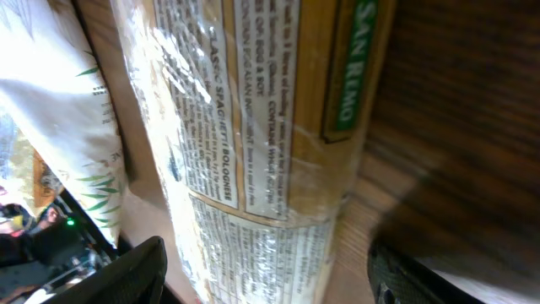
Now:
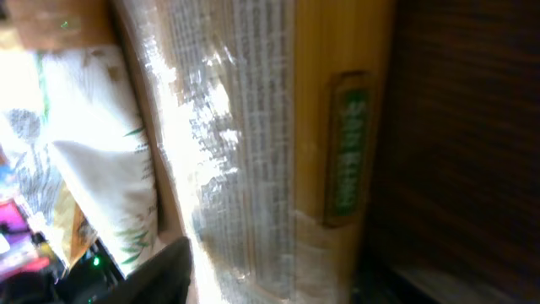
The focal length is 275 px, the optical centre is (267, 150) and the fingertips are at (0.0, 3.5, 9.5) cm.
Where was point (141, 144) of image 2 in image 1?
[97, 86]
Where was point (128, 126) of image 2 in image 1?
[81, 64]
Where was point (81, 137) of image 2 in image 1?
[26, 75]
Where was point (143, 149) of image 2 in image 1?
[100, 92]
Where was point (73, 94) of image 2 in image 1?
[9, 24]
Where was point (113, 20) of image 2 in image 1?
out of view
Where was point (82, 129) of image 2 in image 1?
[27, 66]
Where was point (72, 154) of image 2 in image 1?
[19, 94]
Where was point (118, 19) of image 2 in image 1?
out of view
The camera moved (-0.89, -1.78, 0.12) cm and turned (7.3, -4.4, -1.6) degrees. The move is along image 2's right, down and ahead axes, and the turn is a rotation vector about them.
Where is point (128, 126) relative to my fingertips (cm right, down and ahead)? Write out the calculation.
Same point in image 1: (81, 64)
Lens distortion: small
Without the rotation = (81, 64) rotated by (-7.3, 4.4, 1.6) degrees = (117, 100)
Parallax in y = 100 - 126 = -26 px
Pixels from centre = 100 - 150 = -50 px
Depth = (focal length * move down - pixels from centre * move ahead) / parallax = (275 * (-1.78) - (-50) * 0.12) / (-26) = (-489.5 - (-6)) / (-26) = -483.5 / (-26) = 18.6 cm
Right of the camera = (x - centre x) * depth / focal length = (128 - 267) * 18.6 / 275 = -9.4 cm
Down from the camera = (y - centre y) * depth / focal length = (126 - 150) * 18.6 / 275 = -1.6 cm
From the fingertips = (right, down, depth) - fingertips = (-9.4, -1.6, 18.6) - (0.0, 3.5, 9.5) = (-9.4, -5.1, 9.1) cm
Between the fingers? no
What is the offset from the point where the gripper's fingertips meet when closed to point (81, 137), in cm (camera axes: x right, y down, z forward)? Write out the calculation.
Same point in image 1: (26, 75)
Lens distortion: small
Without the rotation = (26, 75) rotated by (-7.3, 4.4, 1.6) degrees = (68, 109)
Parallax in y = 109 - 137 = -28 px
Pixels from centre = 109 - 150 = -41 px
Depth = (focal length * move down - pixels from centre * move ahead) / parallax = (275 * (-1.78) - (-41) * 0.12) / (-28) = (-489.5 - (-4.92)) / (-28) = -484.58 / (-28) = 17.3 cm
Right of the camera ~ -11.9 cm
Down from the camera ~ -0.9 cm
From the fingertips = (right, down, depth) - fingertips = (-11.9, -0.9, 17.3) - (0.0, 3.5, 9.5) = (-11.9, -4.4, 7.8) cm
Between the fingers? no
